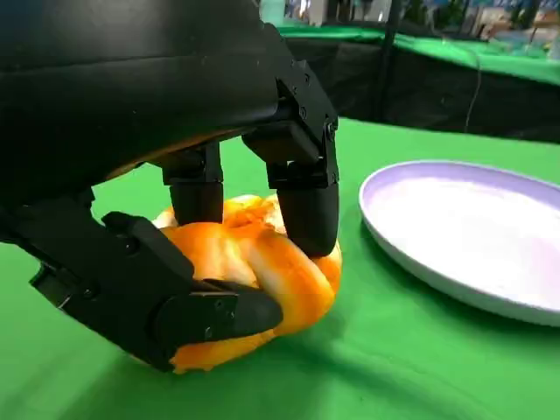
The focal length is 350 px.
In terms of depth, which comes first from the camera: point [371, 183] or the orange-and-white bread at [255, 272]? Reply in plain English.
The orange-and-white bread at [255, 272] is nearer the lens.
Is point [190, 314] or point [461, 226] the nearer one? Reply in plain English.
I'd say point [190, 314].
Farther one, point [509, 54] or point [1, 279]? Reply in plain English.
Point [509, 54] is further.
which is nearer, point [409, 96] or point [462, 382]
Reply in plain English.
Point [462, 382] is nearer the lens.
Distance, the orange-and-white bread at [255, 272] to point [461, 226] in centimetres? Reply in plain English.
I'd say 20.9 centimeters.
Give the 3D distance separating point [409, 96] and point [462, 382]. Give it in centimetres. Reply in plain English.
Estimated: 86.8 centimeters.
